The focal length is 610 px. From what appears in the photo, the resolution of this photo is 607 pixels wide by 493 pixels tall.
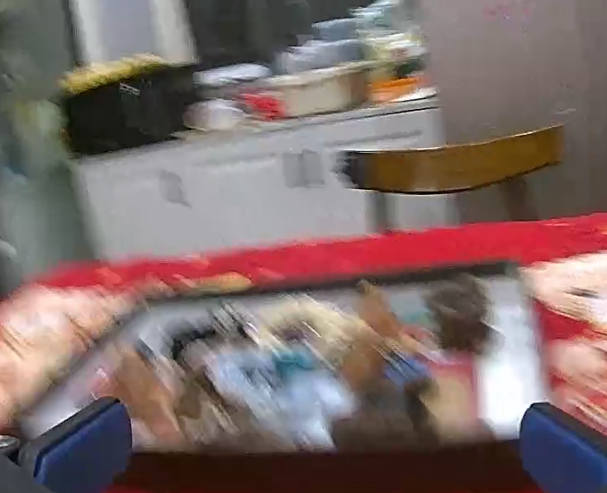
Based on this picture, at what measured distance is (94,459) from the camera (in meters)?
0.106

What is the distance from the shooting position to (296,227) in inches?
79.35

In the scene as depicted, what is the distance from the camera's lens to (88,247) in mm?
2441

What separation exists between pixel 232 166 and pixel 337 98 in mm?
408

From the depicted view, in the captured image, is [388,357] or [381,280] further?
[381,280]

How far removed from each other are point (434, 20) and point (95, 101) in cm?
129.9

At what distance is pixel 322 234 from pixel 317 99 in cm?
44.0

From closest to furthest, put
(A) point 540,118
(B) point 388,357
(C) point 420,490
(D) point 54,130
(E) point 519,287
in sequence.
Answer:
1. (C) point 420,490
2. (B) point 388,357
3. (E) point 519,287
4. (A) point 540,118
5. (D) point 54,130

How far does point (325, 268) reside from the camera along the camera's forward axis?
623 mm

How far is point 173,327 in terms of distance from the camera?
1.698 feet

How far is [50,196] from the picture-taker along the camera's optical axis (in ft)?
7.514

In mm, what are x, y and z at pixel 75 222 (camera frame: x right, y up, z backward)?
(-924, 99, -2384)

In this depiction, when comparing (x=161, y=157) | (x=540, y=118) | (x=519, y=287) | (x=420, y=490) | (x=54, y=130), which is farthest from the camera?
(x=54, y=130)

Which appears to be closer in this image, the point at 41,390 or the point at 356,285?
the point at 41,390

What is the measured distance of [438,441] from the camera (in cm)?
25.7

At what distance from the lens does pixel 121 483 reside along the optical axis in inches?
12.44

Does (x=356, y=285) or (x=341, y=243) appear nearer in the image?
(x=356, y=285)

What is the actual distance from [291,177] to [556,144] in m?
1.025

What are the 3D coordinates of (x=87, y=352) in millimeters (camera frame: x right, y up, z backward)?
(-165, -79, -444)

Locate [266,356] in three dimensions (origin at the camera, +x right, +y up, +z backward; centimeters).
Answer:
(-2.3, -6.7, -37.3)

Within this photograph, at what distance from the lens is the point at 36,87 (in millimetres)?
2210

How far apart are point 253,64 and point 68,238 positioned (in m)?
1.002

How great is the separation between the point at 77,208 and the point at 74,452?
246.7cm
